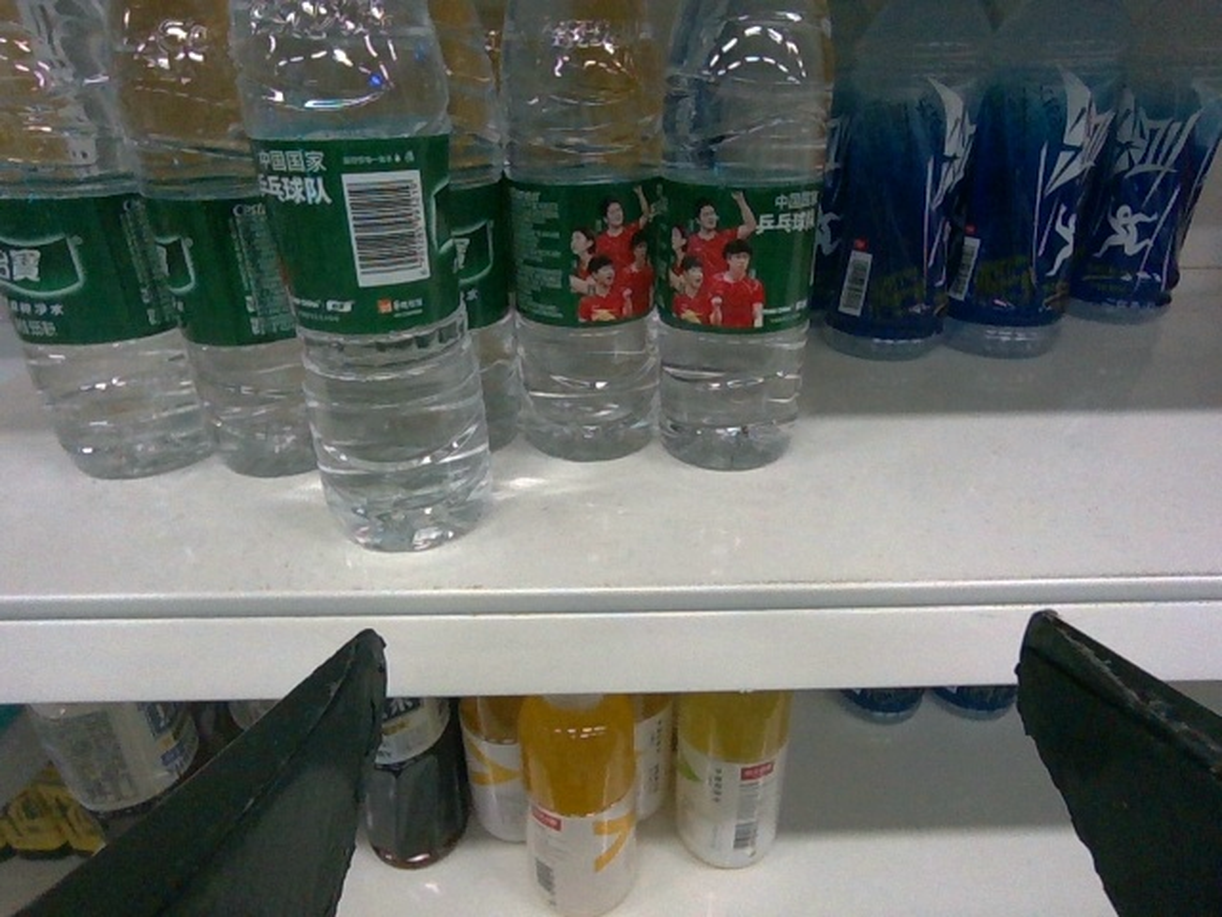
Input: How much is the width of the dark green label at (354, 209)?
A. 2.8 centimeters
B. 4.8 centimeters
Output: B. 4.8 centimeters
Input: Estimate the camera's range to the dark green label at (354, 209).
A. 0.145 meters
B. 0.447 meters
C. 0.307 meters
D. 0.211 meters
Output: D. 0.211 meters
